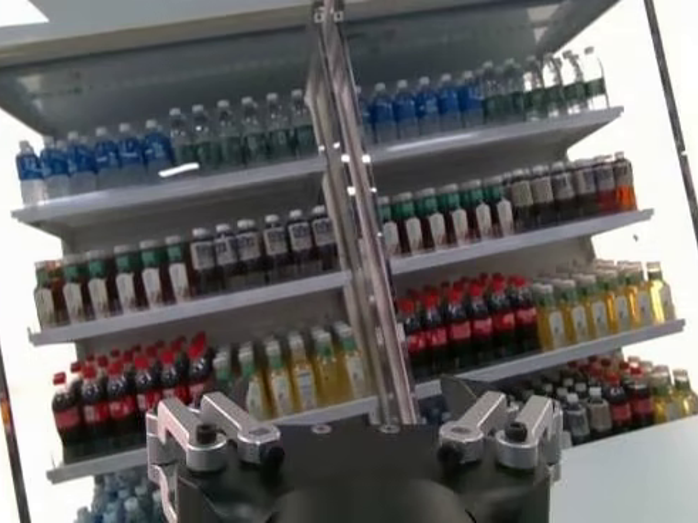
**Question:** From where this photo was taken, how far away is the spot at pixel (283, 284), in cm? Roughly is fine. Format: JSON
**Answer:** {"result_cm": 129}

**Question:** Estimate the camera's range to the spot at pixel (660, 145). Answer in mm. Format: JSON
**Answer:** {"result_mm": 2184}

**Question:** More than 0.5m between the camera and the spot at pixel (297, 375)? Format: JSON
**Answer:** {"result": true}

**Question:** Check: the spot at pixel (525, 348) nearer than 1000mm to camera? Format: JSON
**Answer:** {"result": false}

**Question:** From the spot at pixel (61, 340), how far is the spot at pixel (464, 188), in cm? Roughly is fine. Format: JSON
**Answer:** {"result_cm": 123}

